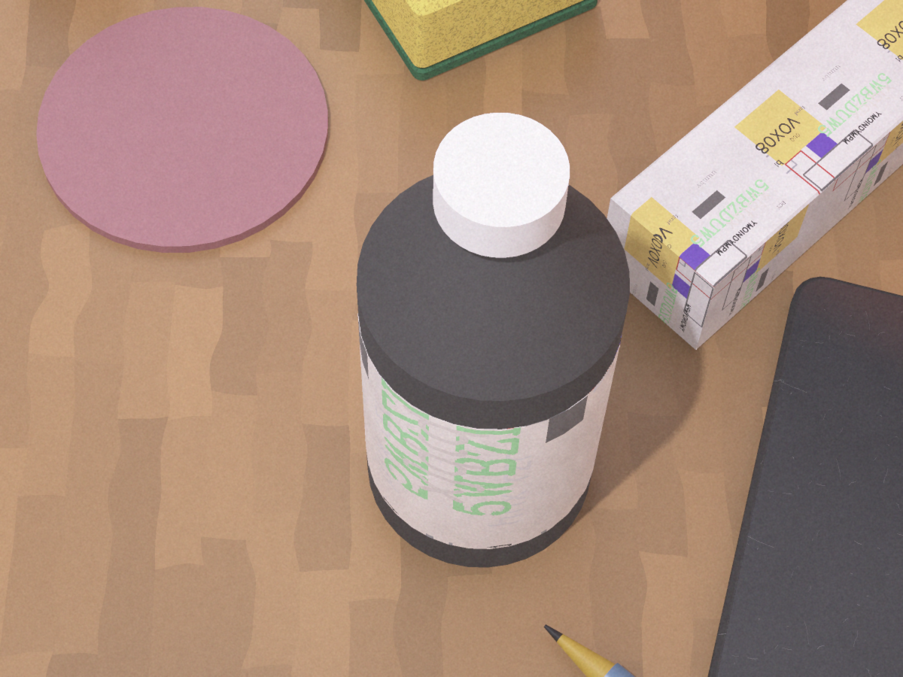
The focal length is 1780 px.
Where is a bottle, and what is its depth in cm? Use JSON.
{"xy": [488, 345], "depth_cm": 41.2}
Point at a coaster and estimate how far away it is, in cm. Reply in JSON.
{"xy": [183, 129], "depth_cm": 58.1}
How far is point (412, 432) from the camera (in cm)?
44.9
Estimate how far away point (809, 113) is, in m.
0.543
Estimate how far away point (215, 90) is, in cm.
58.8
